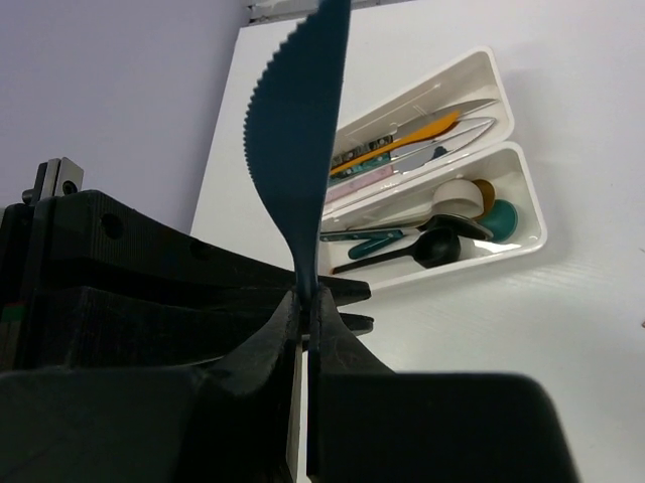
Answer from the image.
The depth of the blue knife at (297,141) is 4 inches.
Looking at the spot at (50,184) and the spot at (340,379), the one further back is the spot at (50,184).
The direct distance between the blue knife at (297,141) and the spot at (340,379) works out to 3 inches.
A straight line from the spot at (555,348) to the spot at (208,134) would be 26 inches long.
The spot at (59,219) is at a depth of 4 inches.
Measured point to point, the spot at (156,43) and the spot at (50,184) are 24 inches apart.
Between the spot at (555,348) and the spot at (156,43), the lens is nearest to the spot at (555,348).
